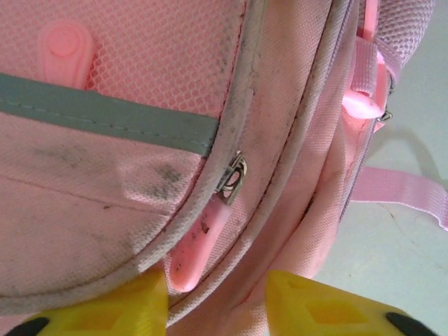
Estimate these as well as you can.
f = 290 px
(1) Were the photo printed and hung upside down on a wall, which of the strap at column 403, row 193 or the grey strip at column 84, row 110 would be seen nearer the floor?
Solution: the grey strip
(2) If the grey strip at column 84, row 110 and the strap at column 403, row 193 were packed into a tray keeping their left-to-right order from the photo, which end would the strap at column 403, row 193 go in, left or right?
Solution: right
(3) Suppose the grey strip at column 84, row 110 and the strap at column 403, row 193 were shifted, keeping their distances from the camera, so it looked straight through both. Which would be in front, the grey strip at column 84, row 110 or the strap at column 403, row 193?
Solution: the grey strip
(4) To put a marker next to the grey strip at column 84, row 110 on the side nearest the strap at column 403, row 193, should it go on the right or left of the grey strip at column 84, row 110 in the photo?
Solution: right
